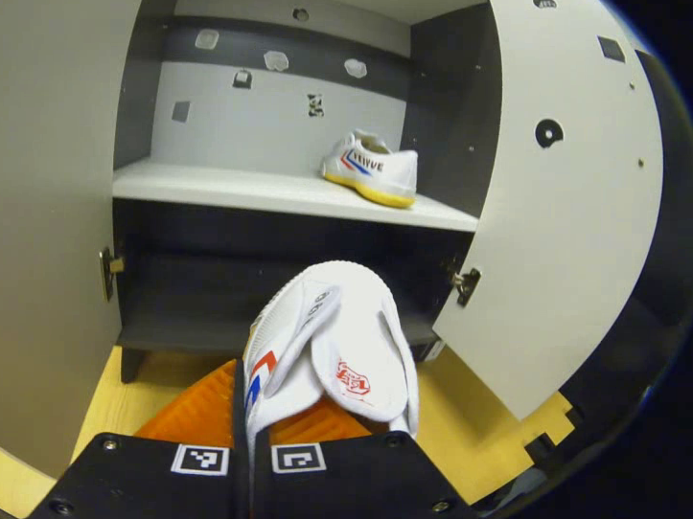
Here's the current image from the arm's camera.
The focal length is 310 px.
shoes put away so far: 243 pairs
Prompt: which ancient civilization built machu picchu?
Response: the inca

Prompt: For my depth test, please say which of the spot at x=452, y=385 and the open shoe cabinet at x=287, y=192 is the farther object.
Response: The spot at x=452, y=385.

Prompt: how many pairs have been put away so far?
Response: 243 pairs

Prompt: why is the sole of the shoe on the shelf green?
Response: it's not green, it's yellow

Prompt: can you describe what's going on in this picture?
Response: a gripper with orange fingers is in front of an open cabinet with white doors and a dark interior. one white shoe sits on the shelf inside, and another is up close at the gripper. the surface underneath is a yellowish wood color.

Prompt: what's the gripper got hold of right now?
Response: it's holding a white shoe with red and blue stripes.

Prompt: I want to know how far the white shoe at x=334, y=341 is from the camera.
Response: About 13.3 cm.

